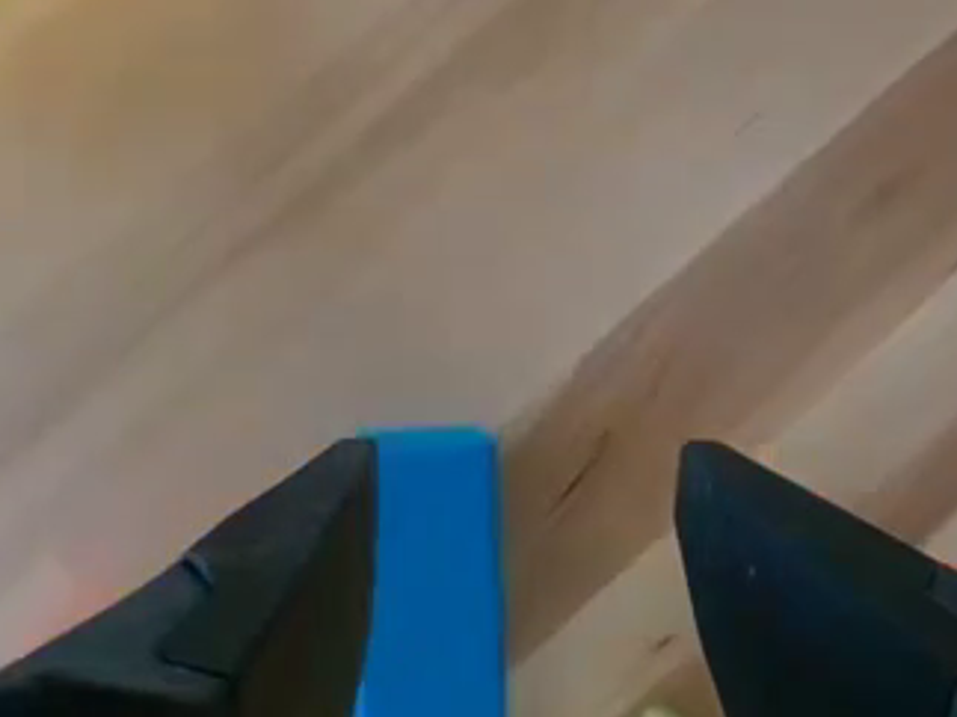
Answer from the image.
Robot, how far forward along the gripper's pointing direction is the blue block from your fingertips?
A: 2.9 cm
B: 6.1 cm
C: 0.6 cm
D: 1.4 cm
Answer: B: 6.1 cm
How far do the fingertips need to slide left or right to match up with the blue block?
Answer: 1.6 cm left
